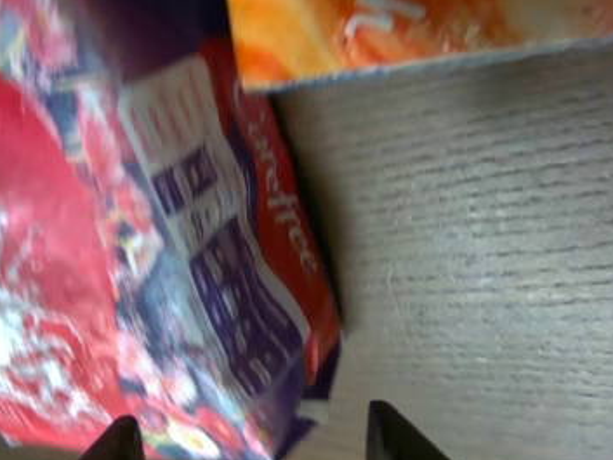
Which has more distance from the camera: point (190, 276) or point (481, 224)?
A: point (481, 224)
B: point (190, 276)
A

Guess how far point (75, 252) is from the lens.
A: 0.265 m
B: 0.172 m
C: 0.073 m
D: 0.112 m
D

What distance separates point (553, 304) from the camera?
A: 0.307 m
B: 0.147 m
B

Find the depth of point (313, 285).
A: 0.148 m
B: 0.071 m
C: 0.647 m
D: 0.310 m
A

